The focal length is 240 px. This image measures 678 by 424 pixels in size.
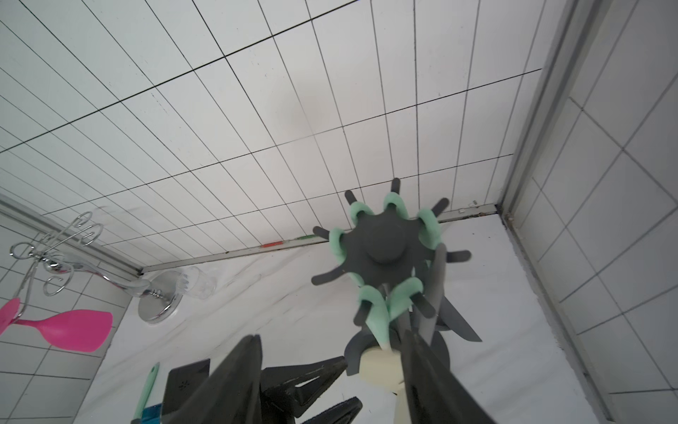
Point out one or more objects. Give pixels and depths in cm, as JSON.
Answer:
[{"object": "hook star", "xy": [385, 242], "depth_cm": 15.4}]

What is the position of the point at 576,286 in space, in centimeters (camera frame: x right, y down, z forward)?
(43.1, 12.0, 41.2)

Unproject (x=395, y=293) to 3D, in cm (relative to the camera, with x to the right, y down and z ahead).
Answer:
(3.9, 4.5, 14.2)

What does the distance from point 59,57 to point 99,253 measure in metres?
0.644

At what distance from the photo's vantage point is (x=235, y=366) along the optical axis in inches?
3.00

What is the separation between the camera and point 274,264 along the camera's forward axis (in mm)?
676

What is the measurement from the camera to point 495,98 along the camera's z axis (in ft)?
1.275

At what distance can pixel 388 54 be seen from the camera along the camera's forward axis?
34.2 centimetres

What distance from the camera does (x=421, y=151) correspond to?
1.544 feet

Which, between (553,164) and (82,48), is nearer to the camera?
(82,48)

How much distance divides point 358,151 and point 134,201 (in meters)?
0.574

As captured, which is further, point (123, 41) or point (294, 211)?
point (294, 211)

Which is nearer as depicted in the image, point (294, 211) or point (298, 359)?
point (298, 359)

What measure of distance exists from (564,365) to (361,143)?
19.08 inches

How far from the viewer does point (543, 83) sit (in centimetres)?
35.9

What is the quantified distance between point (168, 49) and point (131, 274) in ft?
2.699

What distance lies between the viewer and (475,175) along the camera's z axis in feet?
1.692

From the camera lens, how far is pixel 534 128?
15.87 inches
